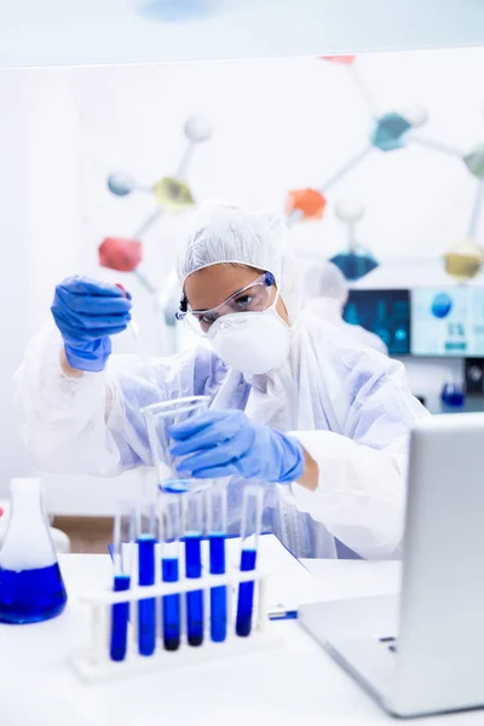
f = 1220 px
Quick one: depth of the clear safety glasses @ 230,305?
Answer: 174.7 centimeters
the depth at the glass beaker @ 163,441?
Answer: 142.6 centimeters
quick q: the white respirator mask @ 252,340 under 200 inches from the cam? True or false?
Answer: True
